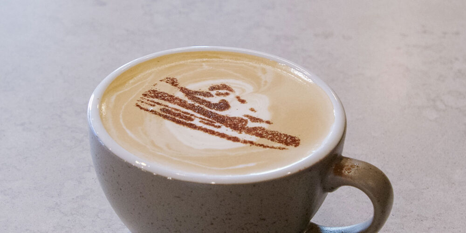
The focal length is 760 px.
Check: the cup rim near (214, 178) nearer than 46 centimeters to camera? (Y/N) Y
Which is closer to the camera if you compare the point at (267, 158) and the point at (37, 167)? point at (267, 158)
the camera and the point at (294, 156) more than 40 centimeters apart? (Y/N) N
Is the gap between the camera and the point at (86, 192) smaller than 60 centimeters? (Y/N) Y
